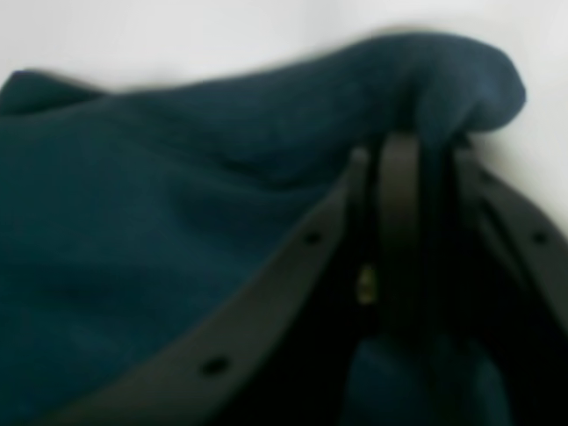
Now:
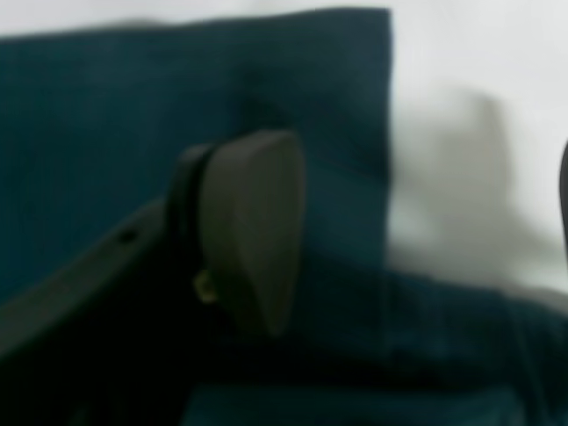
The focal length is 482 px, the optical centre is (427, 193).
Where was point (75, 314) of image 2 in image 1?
on the gripper
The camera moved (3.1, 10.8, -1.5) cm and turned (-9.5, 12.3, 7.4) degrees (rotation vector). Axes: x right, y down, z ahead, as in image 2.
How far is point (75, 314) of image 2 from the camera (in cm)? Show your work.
In image 1: it moves with the camera, so can't triangulate
Estimated depth ≈ 6.0 cm
